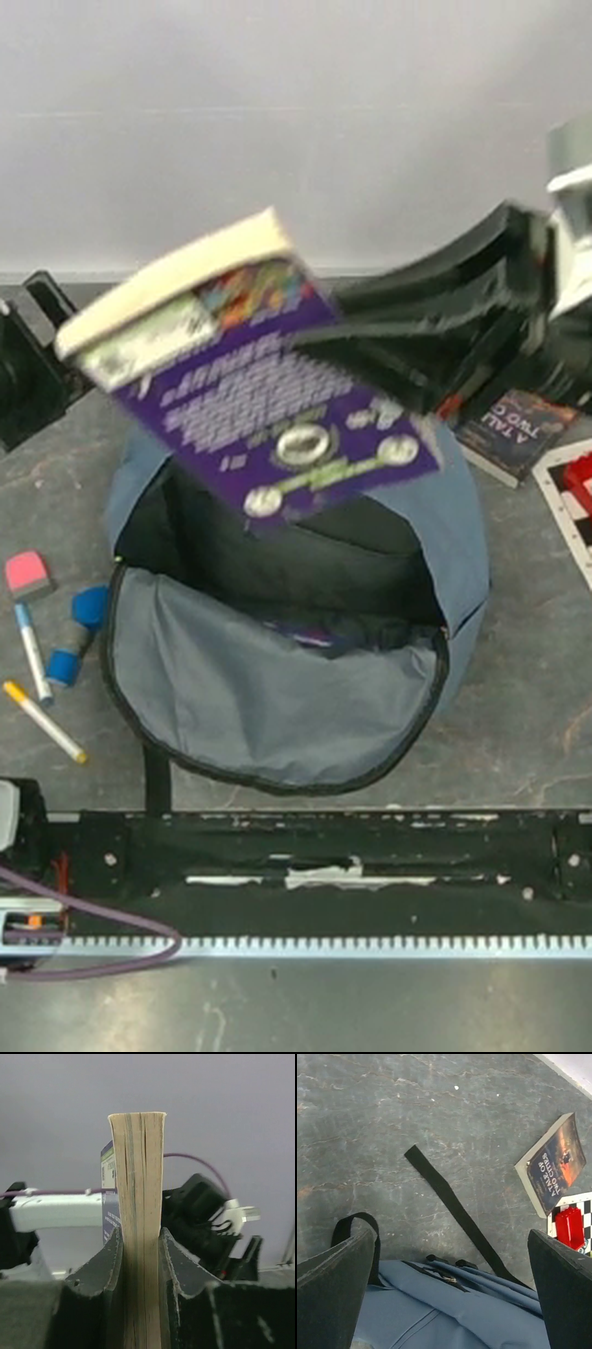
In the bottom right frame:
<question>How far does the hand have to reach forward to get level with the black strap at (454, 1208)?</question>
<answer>20.8 centimetres ahead.</answer>
